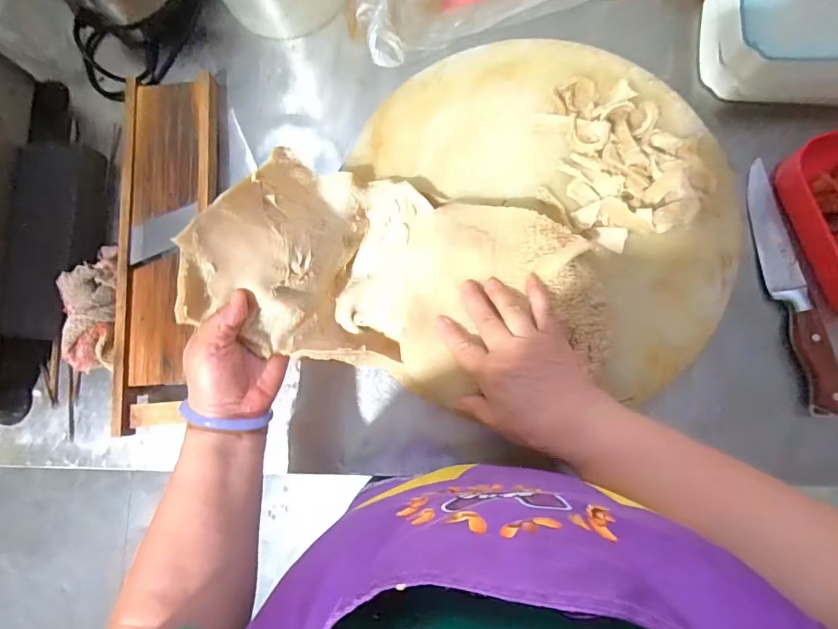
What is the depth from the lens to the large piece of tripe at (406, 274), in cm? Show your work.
Edge pixels: (175, 238), (606, 345)
Actual span across the view ~ 38.1 cm
Apparent span = sqrt((606 - 175)**2 + (345 - 238)**2) = 444 px
Focal length ~ 440 px
Distance from the camera = focal length * actual span / apparent span = 440 * 38.1 / 444 = 37.8 cm
